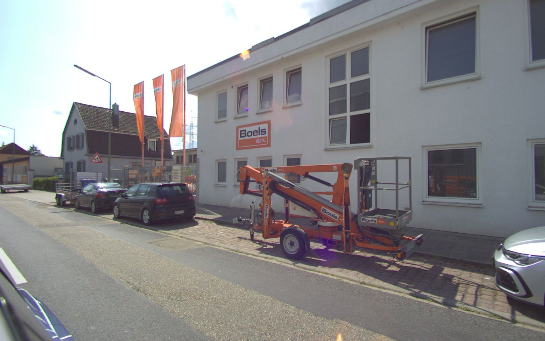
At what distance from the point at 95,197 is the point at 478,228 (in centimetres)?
1389

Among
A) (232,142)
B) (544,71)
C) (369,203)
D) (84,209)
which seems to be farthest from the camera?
(84,209)

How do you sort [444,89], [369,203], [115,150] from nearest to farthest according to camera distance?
[369,203], [444,89], [115,150]

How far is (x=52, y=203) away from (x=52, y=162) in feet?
92.5

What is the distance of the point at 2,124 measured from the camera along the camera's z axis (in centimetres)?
4067

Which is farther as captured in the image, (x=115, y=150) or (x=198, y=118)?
(x=115, y=150)

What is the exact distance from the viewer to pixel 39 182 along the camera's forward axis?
107ft

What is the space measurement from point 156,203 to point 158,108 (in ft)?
35.6

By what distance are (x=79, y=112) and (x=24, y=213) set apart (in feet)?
88.0

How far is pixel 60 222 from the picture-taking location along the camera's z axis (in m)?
9.06

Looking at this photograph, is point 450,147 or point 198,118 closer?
point 450,147

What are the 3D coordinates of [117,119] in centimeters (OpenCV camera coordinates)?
(-1933, -625, 3618)

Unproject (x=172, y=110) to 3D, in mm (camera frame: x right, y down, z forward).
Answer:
(-5653, -3415, 16730)

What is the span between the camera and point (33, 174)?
3705 cm

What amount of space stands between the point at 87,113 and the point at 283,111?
3259cm

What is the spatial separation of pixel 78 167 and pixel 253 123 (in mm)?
31088

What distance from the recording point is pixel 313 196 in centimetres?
585

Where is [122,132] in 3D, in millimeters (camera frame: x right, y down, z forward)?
(-18079, -4484, 35032)

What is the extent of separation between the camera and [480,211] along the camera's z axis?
633 cm

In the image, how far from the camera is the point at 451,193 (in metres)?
6.70

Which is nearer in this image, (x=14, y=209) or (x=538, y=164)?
(x=538, y=164)

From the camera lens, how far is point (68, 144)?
3578 centimetres

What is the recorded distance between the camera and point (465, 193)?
21.7 feet
